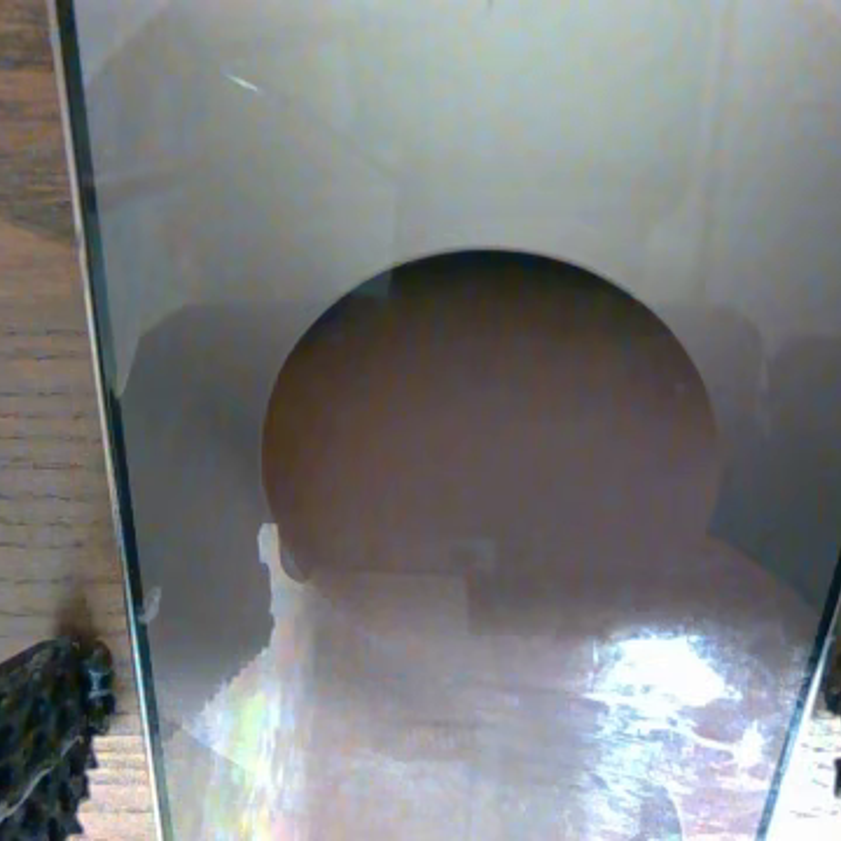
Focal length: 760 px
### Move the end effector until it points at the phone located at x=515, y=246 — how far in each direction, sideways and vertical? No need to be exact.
The move is 4 mm to the right and 55 mm up.

